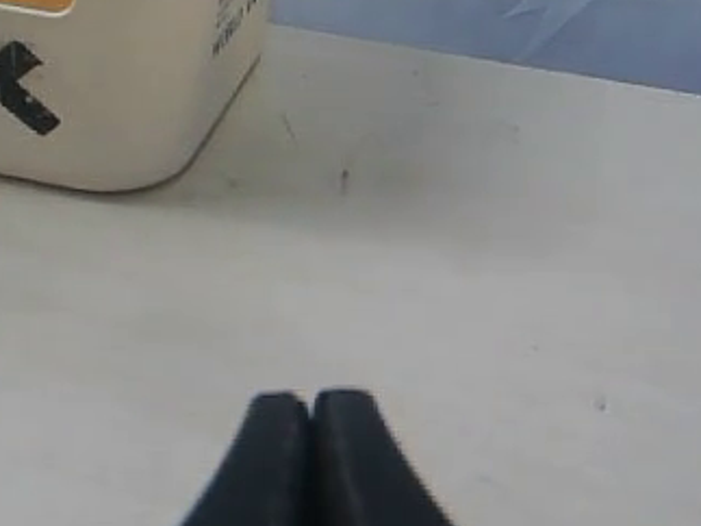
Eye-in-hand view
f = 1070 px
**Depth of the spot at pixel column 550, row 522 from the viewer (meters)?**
0.367

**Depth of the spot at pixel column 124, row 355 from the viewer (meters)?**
0.408

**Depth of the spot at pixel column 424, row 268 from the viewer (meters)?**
0.479

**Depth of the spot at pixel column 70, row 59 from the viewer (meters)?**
0.447

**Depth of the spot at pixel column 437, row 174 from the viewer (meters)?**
0.549

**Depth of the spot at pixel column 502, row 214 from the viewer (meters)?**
0.525

